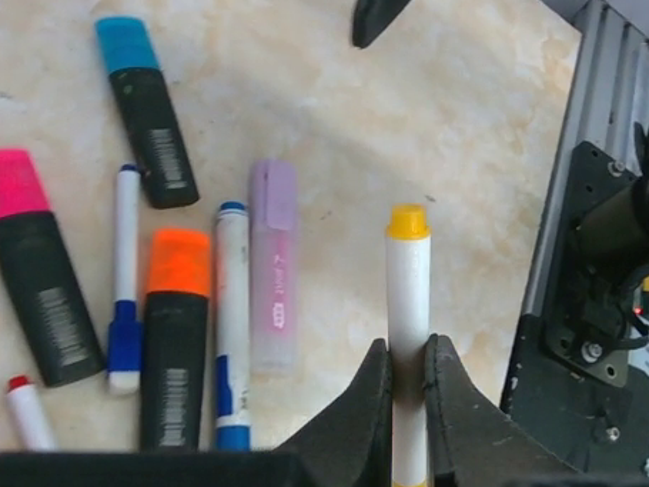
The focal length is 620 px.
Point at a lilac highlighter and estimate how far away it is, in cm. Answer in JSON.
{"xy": [276, 182], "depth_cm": 32.6}
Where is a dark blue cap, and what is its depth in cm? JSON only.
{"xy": [124, 39], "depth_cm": 31.4}
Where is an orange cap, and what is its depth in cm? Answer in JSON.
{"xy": [179, 270], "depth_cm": 28.2}
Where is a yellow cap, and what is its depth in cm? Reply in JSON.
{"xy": [410, 227], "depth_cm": 12.9}
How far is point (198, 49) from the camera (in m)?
0.355
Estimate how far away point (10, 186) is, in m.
0.258
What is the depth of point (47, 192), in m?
0.282
